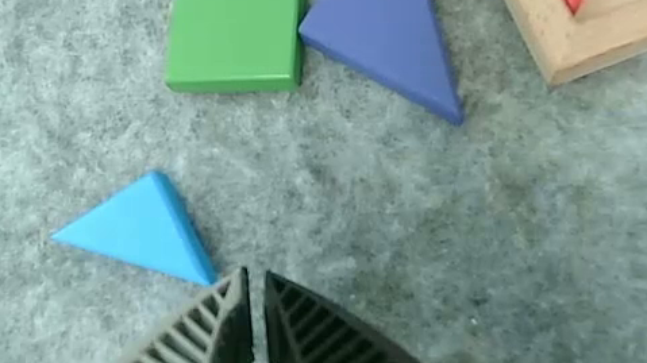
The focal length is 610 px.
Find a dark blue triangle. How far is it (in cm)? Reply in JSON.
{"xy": [388, 8], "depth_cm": 15.5}
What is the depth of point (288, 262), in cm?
15.1
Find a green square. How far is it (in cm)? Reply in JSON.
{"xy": [235, 23], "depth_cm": 16.1}
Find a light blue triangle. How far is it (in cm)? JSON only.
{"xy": [141, 227], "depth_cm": 14.9}
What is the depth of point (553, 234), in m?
0.140
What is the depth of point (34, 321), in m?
0.159
